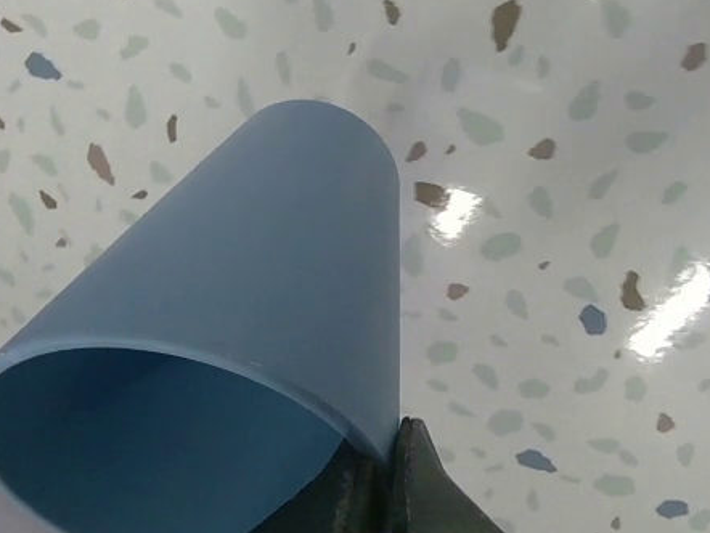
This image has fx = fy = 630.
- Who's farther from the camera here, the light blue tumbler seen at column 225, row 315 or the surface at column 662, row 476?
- The surface at column 662, row 476.
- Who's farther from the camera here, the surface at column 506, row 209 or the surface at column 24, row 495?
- The surface at column 506, row 209.
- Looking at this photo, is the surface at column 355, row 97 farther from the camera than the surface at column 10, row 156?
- No.
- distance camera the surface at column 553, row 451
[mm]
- 312 millimetres.
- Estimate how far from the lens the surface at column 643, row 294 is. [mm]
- 266 millimetres.
